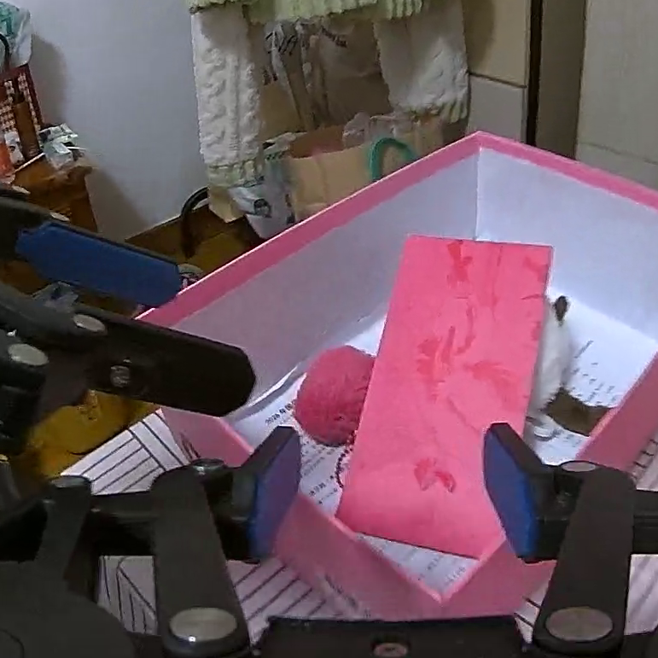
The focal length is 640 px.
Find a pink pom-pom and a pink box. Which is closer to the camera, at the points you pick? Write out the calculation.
Pink pom-pom: at (329, 405), depth ≈ 35.7 cm
Pink box: at (642, 263), depth ≈ 40.0 cm
Depths: 35.7 < 40.0
Closer: pink pom-pom
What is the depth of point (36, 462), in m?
1.14
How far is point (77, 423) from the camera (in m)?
1.21
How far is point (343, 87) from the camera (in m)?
1.53
